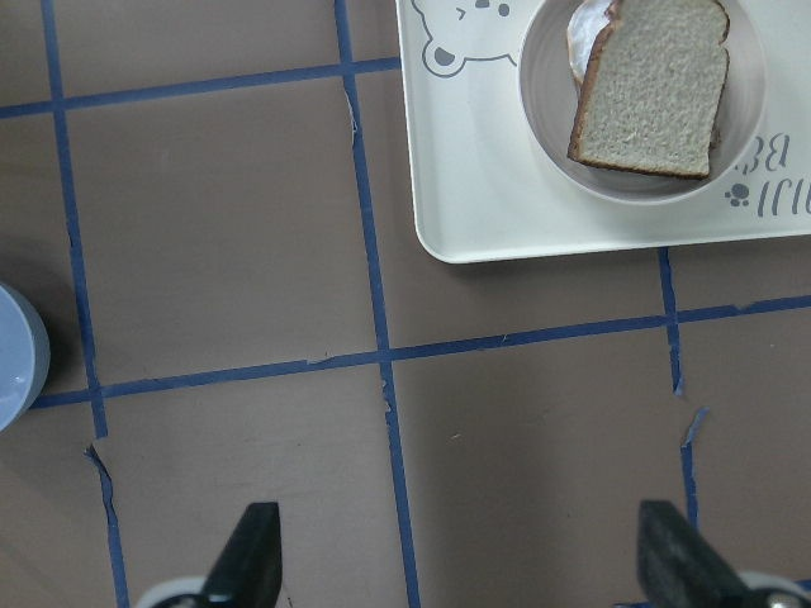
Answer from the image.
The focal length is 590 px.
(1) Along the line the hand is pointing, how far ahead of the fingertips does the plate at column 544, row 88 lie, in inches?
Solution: 13.4 in more.
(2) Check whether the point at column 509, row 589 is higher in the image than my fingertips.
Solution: No.
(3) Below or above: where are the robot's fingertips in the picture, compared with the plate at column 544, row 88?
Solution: The robot's fingertips appear below the plate at column 544, row 88 in the picture.
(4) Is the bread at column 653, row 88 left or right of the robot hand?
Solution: Going by the photo, right.
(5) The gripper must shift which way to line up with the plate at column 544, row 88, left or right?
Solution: That's right.
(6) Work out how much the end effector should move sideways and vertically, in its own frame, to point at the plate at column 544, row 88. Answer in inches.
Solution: Move the gripper 3.9 in to the right and 7.9 in up.
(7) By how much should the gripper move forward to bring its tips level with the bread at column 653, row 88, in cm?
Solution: 30.2 cm in the pointing direction.
